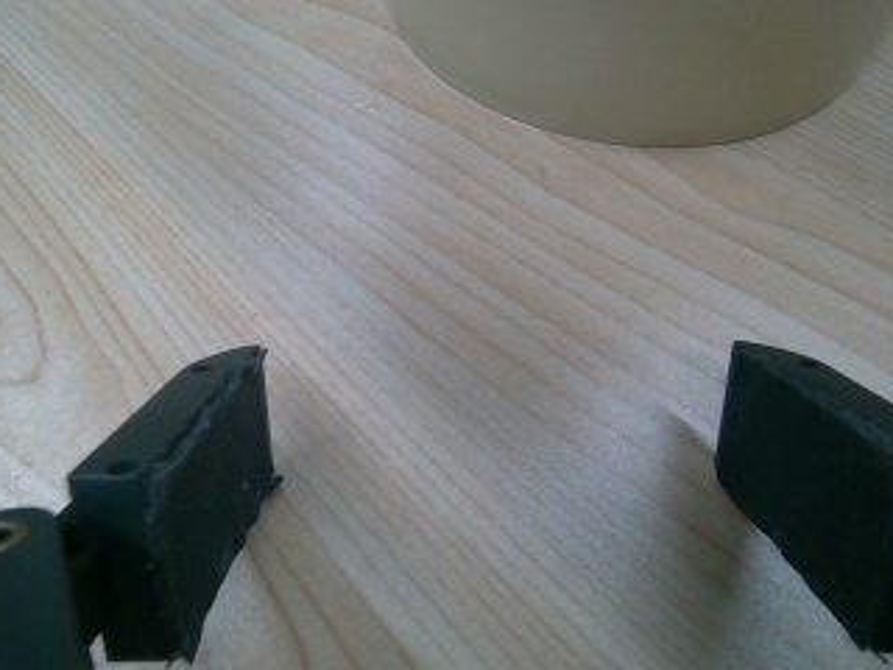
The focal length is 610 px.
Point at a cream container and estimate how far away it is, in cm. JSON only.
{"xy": [632, 71], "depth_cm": 12.4}
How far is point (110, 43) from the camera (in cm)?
16.0
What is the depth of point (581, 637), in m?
0.090
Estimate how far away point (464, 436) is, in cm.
10.6
